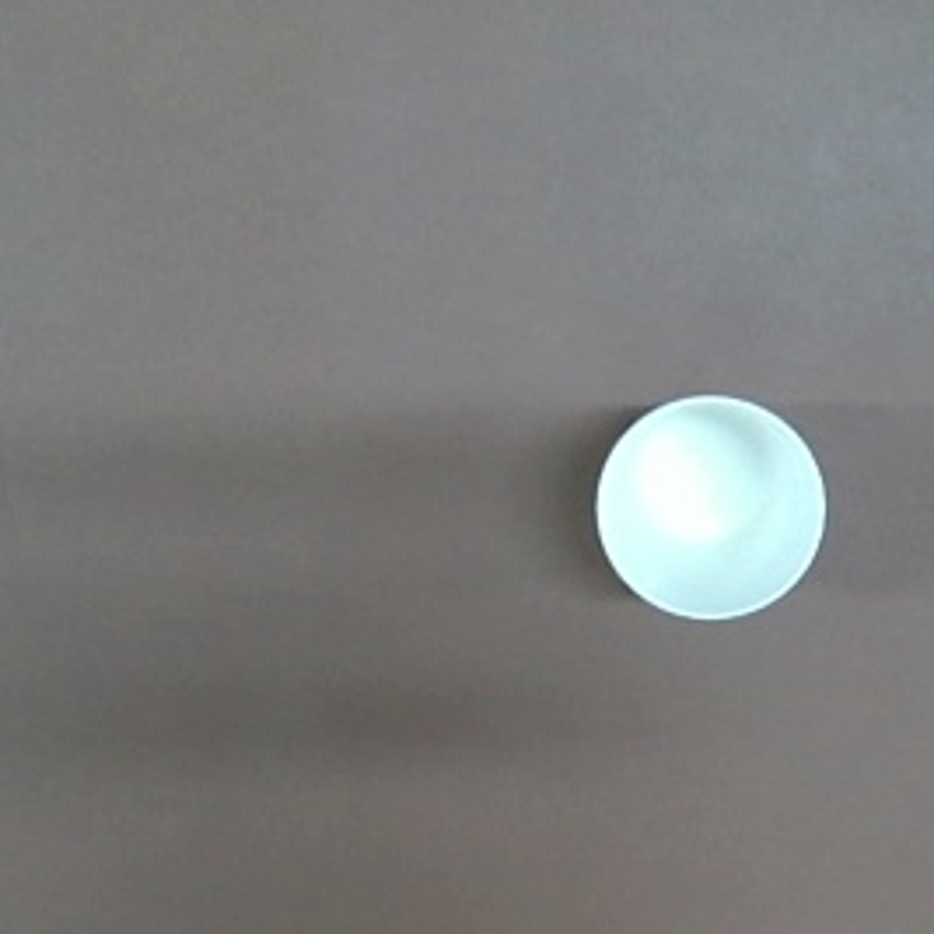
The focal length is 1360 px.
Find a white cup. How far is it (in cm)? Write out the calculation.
Position in the image: (708, 491)
Edges: (711, 397), (711, 617)
Size in the image = 617 − 397 = 220 px
Real size ≈ 7.9 cm
Depth = focal length × real size ÷ size in the image = 1360 × 7.9 ÷ 220 = 48.8 cm
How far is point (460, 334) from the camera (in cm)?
52.6
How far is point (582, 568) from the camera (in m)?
0.547
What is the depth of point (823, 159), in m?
0.503
